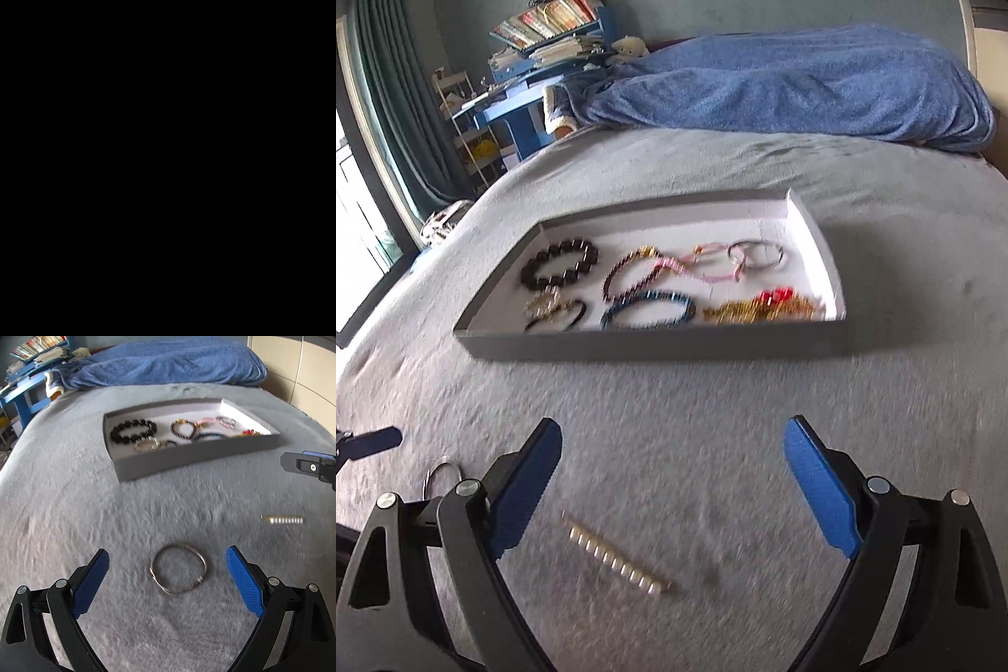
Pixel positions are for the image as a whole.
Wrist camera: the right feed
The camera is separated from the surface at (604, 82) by 837 mm.
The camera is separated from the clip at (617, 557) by 129 mm.
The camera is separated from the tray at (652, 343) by 195 mm.
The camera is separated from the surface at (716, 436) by 169 mm.
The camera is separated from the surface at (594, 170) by 574 mm.
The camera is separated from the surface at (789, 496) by 138 mm.
